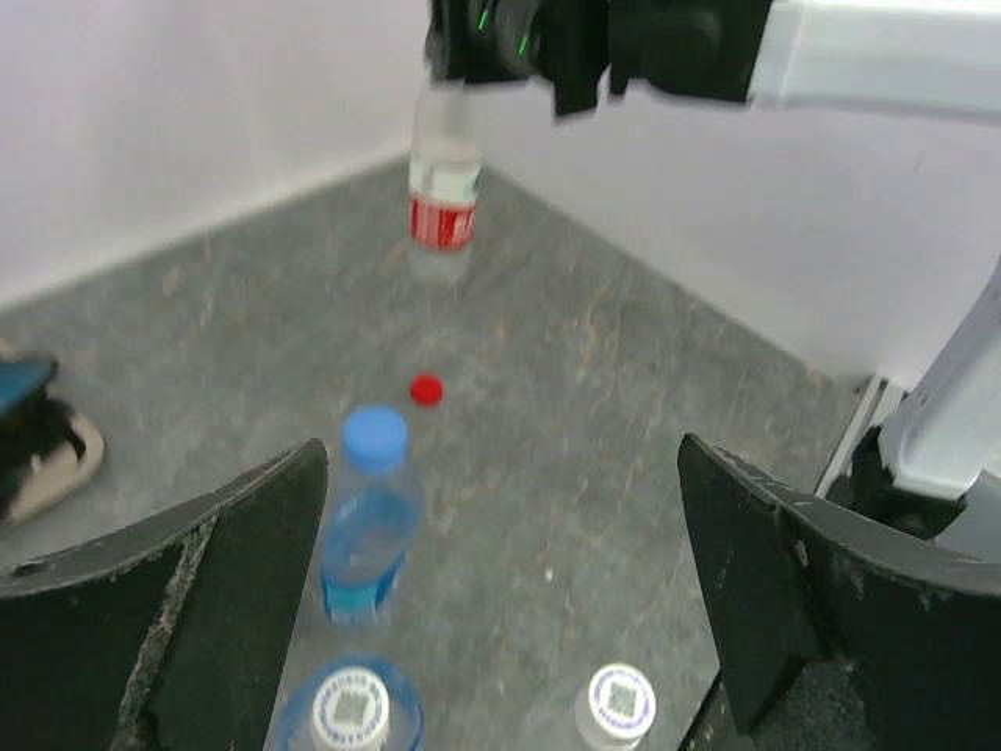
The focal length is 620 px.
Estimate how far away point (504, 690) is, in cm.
44.7
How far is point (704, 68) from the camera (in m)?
0.301
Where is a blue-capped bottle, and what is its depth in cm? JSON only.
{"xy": [369, 532], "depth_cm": 34.4}
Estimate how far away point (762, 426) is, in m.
0.686
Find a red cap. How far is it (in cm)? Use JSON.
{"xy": [426, 390], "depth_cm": 61.2}
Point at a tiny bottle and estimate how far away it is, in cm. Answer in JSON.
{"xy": [446, 160], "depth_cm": 51.4}
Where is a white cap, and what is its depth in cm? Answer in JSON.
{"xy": [352, 700], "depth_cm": 23.7}
